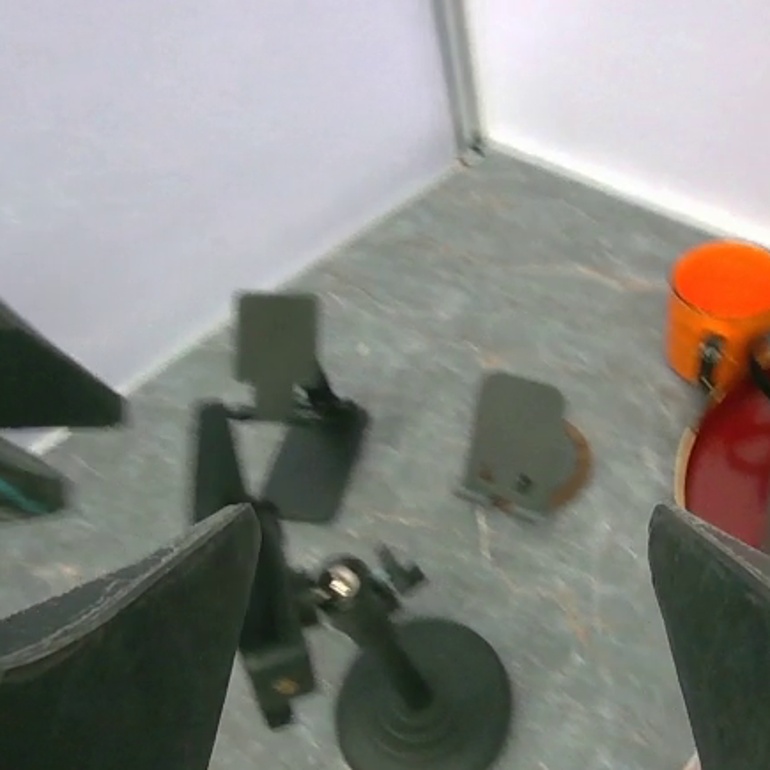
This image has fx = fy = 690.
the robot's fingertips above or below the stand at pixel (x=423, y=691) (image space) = Above.
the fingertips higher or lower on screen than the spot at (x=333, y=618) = Higher.
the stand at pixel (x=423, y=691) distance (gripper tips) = 12 inches.
